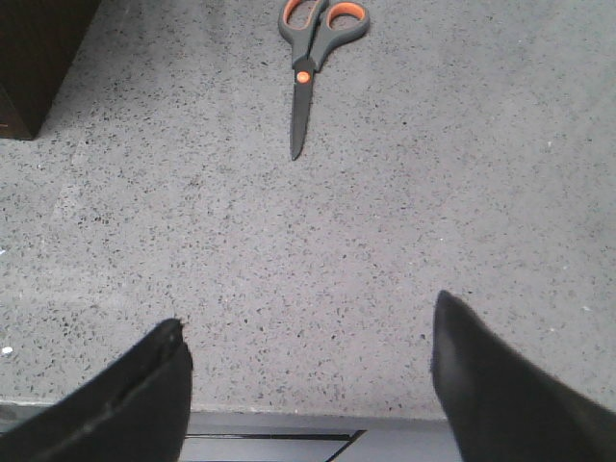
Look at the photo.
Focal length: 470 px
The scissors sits 41 cm from the camera.
